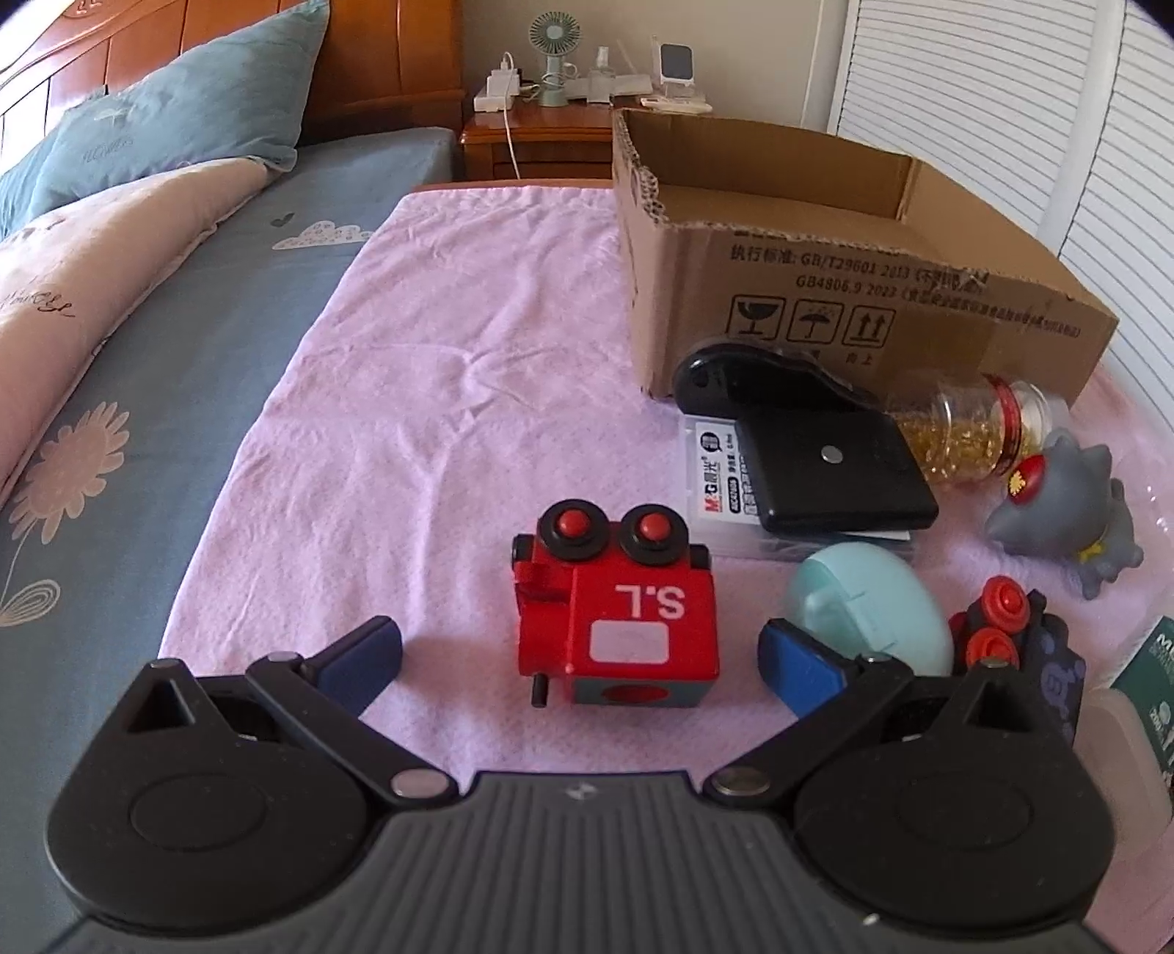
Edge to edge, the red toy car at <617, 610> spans 2 inches.
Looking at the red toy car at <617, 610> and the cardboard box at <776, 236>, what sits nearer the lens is the red toy car.
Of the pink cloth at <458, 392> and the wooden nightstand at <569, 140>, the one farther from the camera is the wooden nightstand.
